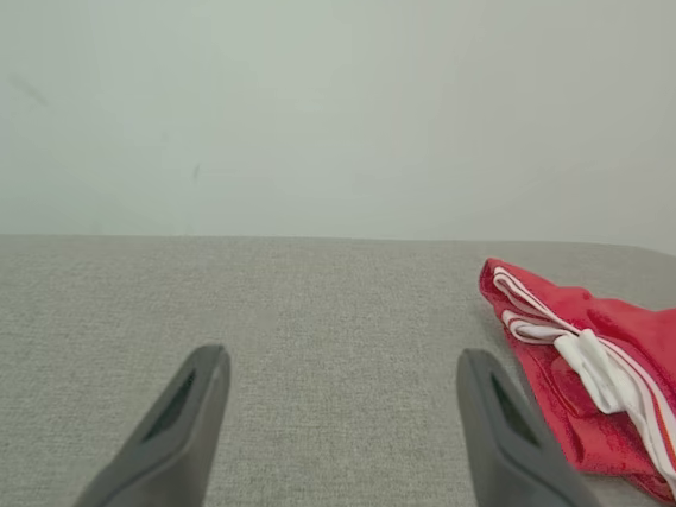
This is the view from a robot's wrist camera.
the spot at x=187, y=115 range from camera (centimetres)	62
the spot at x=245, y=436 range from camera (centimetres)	24
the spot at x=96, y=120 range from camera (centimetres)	62
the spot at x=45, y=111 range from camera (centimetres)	61
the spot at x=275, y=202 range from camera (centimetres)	67
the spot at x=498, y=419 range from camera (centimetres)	9
